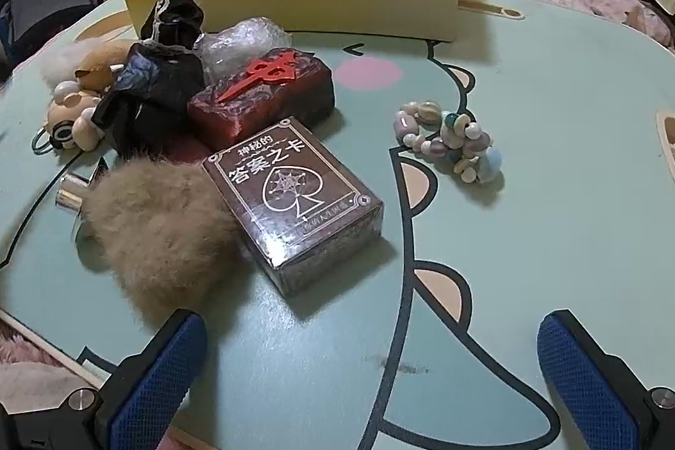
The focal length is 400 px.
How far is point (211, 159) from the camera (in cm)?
13.1
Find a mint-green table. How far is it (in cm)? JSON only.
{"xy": [565, 170], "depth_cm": 15.6}
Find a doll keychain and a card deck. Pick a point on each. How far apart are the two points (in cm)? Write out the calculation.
Doll keychain: pixel (75, 122), depth ≈ 15.3 cm
Card deck: pixel (296, 199), depth ≈ 12.0 cm
Difference in the image plane ≈ 13.0 cm
Depth difference = 15.3 - 12.0 = 3.3 cm
Distance = sqrt(difference in the image plane^2 + depth difference^2) = sqrt(13.0^2 + 3.3^2) = 13.4 cm
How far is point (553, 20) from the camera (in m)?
0.258
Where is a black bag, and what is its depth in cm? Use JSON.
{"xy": [152, 86], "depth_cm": 14.1}
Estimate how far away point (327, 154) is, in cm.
13.3
